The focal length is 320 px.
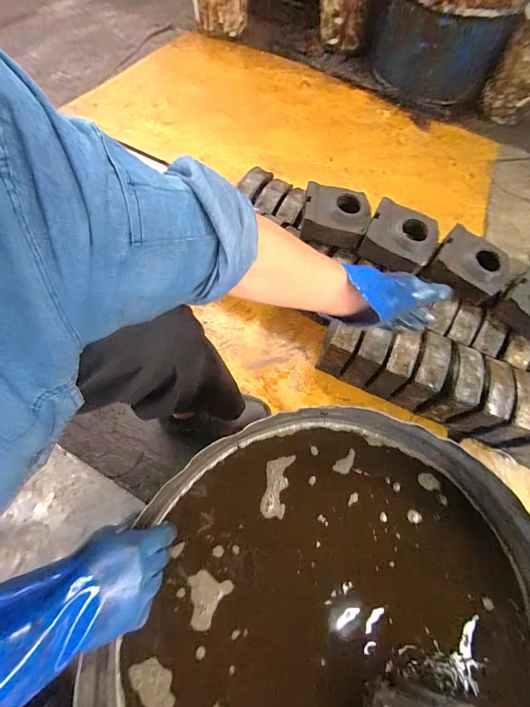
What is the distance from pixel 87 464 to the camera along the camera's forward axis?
0.785m

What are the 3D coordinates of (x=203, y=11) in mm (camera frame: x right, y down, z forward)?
(-332, -1902, 1929)

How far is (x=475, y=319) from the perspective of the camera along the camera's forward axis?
860mm

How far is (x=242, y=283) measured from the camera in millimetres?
396

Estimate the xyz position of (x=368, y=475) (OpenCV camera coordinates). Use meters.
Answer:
(0.176, 0.206, 0.525)

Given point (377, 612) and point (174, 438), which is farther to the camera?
point (174, 438)

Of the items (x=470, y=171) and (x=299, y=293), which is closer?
(x=299, y=293)

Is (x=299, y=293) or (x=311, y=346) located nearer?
(x=299, y=293)

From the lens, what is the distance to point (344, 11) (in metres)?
1.793

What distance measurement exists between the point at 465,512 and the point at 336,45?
2495mm

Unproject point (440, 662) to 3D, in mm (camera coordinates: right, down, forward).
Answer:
(240, 420, 406)

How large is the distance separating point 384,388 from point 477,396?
0.219 meters

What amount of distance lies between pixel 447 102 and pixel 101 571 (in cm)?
237.8

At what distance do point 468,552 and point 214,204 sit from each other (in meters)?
0.588

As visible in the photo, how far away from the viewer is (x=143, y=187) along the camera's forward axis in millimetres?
250

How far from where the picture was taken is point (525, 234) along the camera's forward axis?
1318mm

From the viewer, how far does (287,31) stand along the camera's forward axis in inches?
83.40

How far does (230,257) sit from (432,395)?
27.84 inches

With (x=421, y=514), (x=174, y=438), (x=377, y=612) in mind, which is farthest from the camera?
(x=174, y=438)

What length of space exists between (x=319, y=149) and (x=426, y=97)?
0.725m

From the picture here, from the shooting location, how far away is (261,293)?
0.414 meters

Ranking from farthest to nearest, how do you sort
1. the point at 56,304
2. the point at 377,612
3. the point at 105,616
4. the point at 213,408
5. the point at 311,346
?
the point at 311,346, the point at 213,408, the point at 377,612, the point at 105,616, the point at 56,304

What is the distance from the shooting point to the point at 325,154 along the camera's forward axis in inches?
61.03
